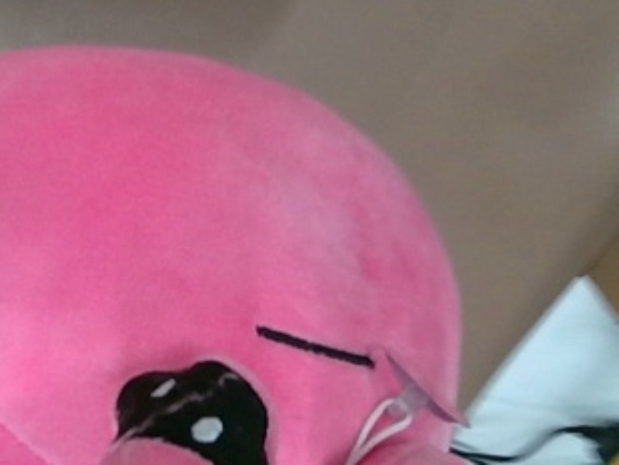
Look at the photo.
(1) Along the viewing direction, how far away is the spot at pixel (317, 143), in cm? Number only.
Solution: 19.7
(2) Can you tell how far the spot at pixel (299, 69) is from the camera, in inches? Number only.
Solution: 19.3
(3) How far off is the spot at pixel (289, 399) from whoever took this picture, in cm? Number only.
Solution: 17.4
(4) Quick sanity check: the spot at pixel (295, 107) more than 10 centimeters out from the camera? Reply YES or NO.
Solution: YES.
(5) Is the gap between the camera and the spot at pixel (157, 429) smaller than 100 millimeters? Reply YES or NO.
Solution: NO.
